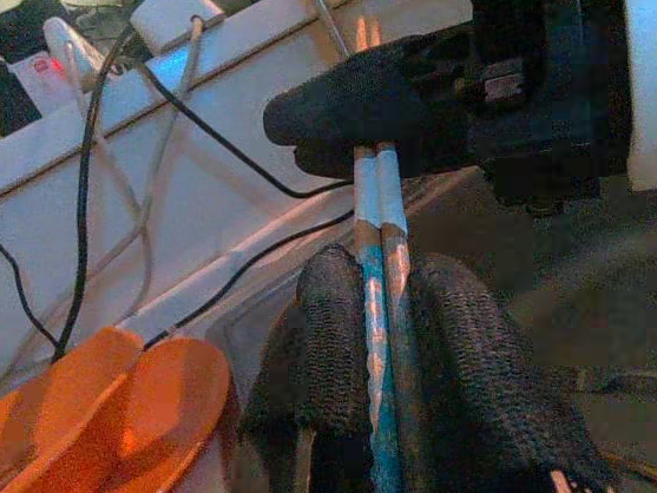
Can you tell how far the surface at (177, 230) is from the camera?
Approx. 0.500 m.

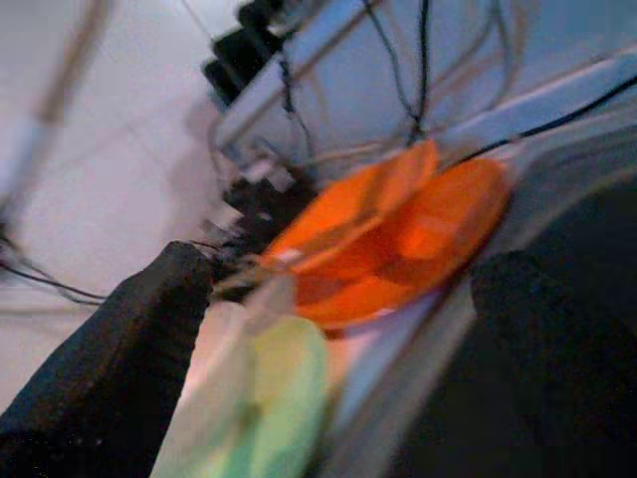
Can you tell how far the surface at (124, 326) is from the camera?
Approx. 0.066 m.

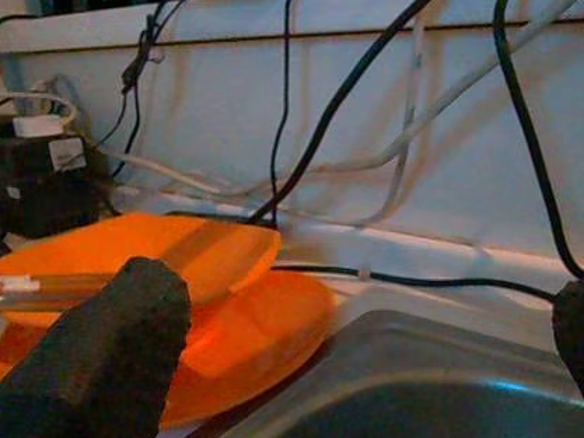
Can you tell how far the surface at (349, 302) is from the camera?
Approx. 0.433 m.

